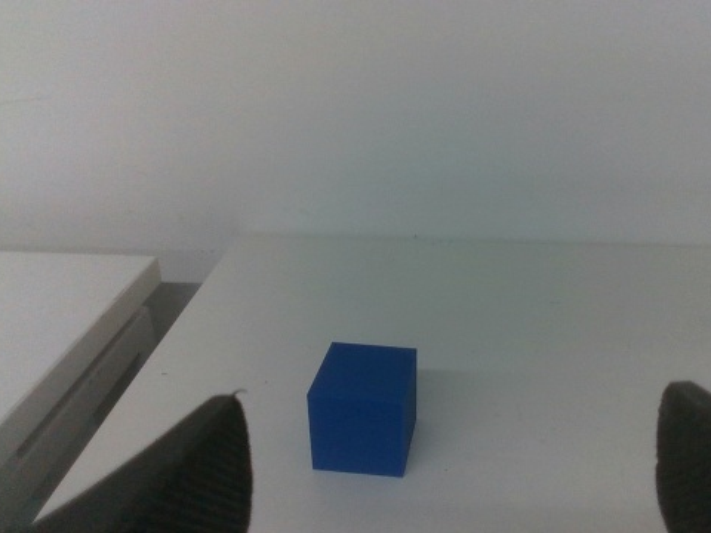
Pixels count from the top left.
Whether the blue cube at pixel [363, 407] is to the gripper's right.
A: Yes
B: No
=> B
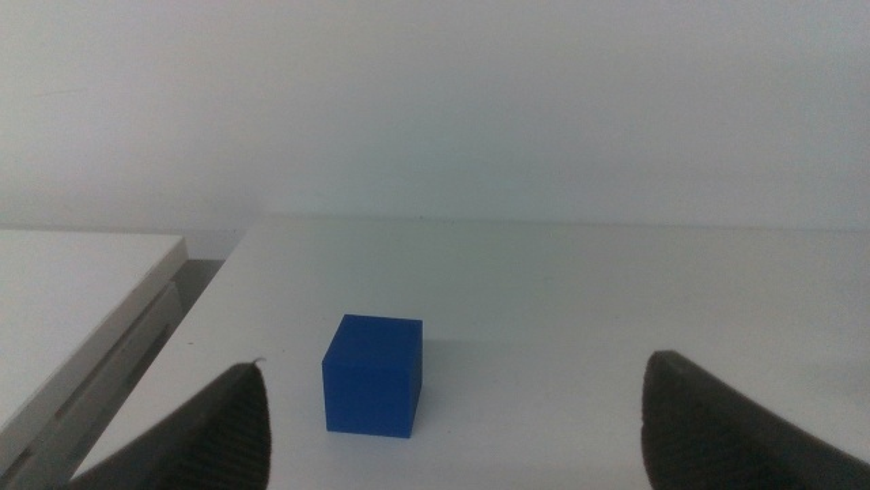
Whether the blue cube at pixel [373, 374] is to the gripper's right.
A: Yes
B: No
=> B
